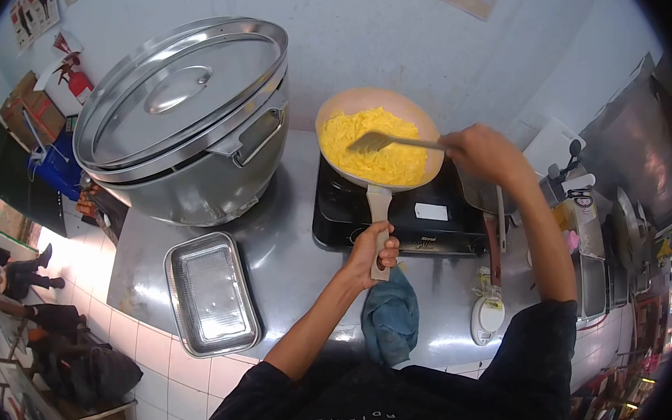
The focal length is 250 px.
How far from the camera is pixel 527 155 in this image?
717 mm

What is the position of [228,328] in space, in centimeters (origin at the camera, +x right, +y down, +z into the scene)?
(-27.1, 30.2, 52.7)

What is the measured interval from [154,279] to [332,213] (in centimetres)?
55.7

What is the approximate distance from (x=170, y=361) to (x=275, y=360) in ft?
4.648

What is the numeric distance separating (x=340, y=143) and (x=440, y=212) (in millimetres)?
311

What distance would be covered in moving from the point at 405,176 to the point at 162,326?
2.558 feet

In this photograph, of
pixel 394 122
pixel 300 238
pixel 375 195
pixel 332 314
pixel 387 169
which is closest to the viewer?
pixel 332 314

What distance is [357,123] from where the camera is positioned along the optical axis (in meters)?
0.580

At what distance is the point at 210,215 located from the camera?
55.0 centimetres

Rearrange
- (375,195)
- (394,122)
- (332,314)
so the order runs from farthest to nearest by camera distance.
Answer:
1. (394,122)
2. (375,195)
3. (332,314)

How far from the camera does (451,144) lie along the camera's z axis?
1.059ft

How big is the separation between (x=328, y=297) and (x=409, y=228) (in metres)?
0.314

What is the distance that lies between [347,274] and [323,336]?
107mm

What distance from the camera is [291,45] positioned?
672 millimetres

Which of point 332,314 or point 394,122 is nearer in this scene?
point 332,314

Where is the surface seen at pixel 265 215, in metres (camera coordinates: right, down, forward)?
(-0.229, 0.018, 0.774)

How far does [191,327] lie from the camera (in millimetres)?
495

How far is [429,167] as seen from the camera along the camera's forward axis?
22.70 inches

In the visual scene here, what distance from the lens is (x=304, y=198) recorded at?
1.024 meters

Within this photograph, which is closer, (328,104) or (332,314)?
(332,314)

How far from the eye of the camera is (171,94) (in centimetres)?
35.2

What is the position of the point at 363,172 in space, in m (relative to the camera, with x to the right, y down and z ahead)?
(0.059, -0.078, 0.508)

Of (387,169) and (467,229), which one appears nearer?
(387,169)
